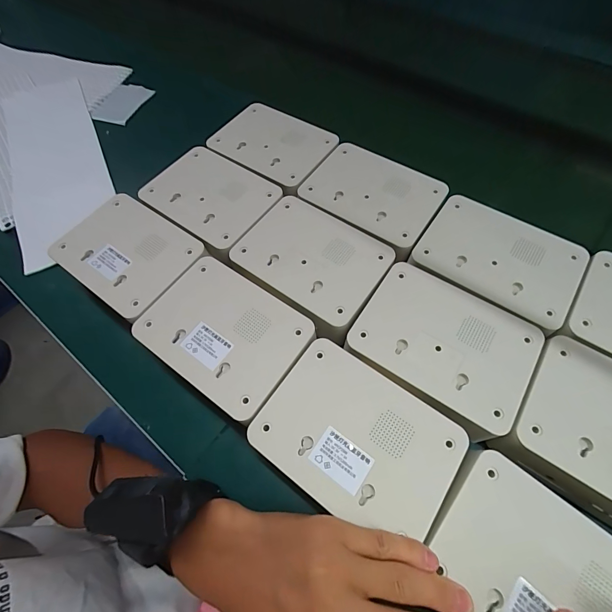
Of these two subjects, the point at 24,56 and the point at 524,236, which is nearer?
the point at 524,236

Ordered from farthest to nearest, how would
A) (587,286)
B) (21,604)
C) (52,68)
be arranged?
1. (52,68)
2. (587,286)
3. (21,604)

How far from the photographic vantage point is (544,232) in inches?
12.10

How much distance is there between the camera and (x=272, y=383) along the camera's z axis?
0.258m

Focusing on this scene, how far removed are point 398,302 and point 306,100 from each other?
0.608 metres

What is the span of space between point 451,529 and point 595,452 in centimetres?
11.9

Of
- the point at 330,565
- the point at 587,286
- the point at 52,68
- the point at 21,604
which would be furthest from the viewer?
the point at 52,68

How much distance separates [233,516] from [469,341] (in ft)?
0.746

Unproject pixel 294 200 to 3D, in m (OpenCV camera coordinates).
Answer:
(-0.012, -0.113, 0.340)

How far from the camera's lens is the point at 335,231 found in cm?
31.7

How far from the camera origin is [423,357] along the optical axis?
26.1 cm

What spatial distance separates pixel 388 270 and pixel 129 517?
0.274 metres

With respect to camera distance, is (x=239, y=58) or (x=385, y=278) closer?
(x=385, y=278)

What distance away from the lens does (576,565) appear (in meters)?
0.197

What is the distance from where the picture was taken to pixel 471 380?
25.2 centimetres

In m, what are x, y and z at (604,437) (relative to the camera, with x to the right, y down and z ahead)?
(0.216, 0.095, 0.229)

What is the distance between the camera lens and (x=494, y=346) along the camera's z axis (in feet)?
0.863

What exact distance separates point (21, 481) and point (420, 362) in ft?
1.118

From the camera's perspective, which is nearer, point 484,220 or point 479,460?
point 479,460

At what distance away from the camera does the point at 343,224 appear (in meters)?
0.318

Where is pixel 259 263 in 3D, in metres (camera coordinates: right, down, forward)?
(-0.045, -0.041, 0.306)

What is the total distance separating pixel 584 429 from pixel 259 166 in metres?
0.380

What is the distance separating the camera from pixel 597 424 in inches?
9.19
